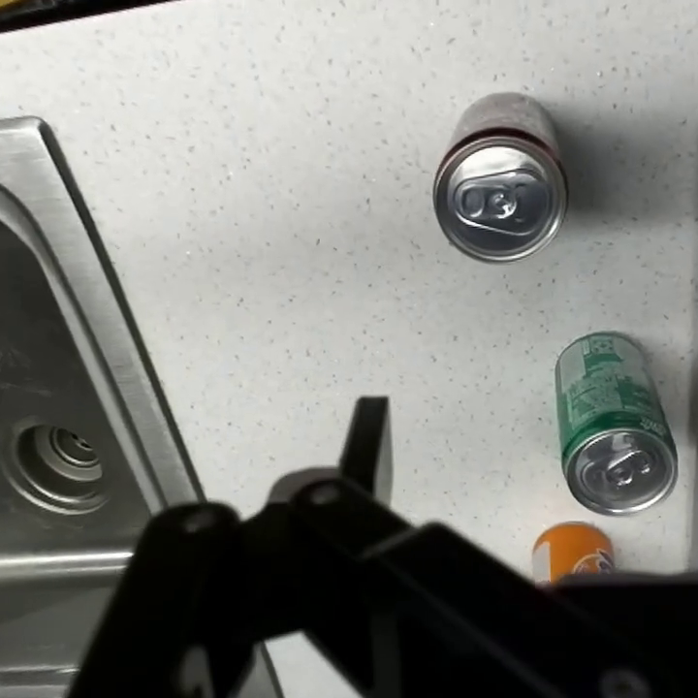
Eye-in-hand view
With sorted(objs, key=lambda o: o.x), would the orange can at (573, 551) appear before or after a detection at the image's centre column?

after

A scan reads the image's pixels row by row starting from the bottom. Which does it reach first, the orange can at (573, 551) or the green can at (617, 442)?

the orange can

